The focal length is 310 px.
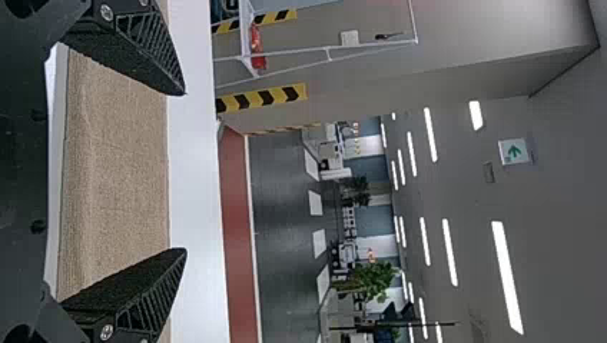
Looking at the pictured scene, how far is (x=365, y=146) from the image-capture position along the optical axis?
10.97 metres

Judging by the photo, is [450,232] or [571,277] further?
[450,232]

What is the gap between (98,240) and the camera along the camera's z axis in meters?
0.34

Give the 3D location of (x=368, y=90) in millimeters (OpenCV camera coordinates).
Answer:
(453, -596, 2328)

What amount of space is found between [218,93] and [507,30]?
2.07m

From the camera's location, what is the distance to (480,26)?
2.10 m

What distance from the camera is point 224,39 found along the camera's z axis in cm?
244.1

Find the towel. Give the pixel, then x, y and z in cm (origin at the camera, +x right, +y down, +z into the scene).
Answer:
(118, 172), at (-23.3, 0.3, 37.8)

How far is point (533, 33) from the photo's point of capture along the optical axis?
202.8 centimetres

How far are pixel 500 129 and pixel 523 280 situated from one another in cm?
165.1

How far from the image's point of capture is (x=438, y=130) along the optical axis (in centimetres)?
589.4

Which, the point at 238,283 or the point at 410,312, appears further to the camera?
the point at 410,312

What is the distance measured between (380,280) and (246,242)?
6807 millimetres

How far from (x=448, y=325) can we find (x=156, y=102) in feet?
23.38

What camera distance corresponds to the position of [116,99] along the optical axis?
38.0 centimetres

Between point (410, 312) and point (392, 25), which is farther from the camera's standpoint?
point (410, 312)

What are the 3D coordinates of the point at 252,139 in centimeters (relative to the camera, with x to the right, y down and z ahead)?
(-64.4, -35.8, 361.1)

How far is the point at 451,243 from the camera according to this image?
5.89 m
